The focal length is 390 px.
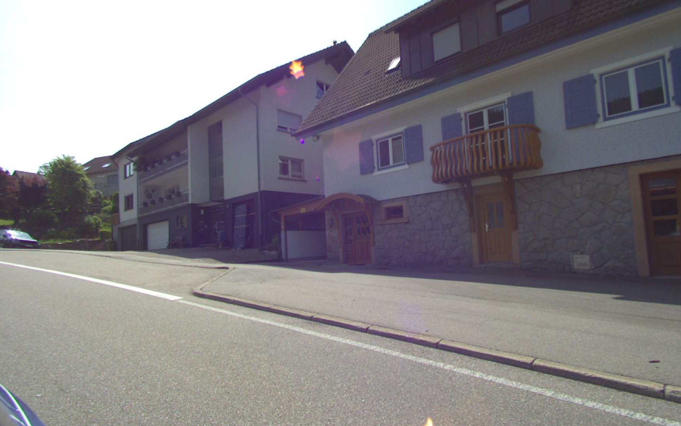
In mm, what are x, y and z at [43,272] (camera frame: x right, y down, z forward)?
(-9944, 1932, 12884)

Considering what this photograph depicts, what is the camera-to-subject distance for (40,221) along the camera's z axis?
128 feet

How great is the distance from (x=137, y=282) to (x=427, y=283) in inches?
295

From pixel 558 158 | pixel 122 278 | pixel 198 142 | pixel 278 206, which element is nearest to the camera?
pixel 558 158

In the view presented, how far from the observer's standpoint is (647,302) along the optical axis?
22.2 feet

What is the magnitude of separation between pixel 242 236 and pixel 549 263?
16.6 m

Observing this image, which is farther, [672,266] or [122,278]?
[122,278]

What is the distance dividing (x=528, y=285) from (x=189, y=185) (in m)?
25.3

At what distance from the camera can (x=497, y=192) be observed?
1146 cm

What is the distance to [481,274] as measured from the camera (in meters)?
11.1

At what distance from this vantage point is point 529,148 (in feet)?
33.8

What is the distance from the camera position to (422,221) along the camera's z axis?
1314 cm

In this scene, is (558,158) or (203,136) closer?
(558,158)

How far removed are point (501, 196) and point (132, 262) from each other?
15.0 meters

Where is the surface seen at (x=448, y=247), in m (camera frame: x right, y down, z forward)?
(3.41, 1.05, 12.45)

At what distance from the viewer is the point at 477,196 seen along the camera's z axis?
39.5 ft

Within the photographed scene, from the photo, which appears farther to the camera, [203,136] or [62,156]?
[62,156]

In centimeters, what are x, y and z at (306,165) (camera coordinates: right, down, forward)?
(-208, -279, 2397)

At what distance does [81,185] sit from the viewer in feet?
139

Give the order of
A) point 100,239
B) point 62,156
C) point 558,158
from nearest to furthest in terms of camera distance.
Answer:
point 558,158 < point 100,239 < point 62,156

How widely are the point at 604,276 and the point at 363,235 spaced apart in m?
9.35

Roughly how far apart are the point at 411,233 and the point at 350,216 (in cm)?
309

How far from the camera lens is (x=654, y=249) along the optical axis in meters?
9.16
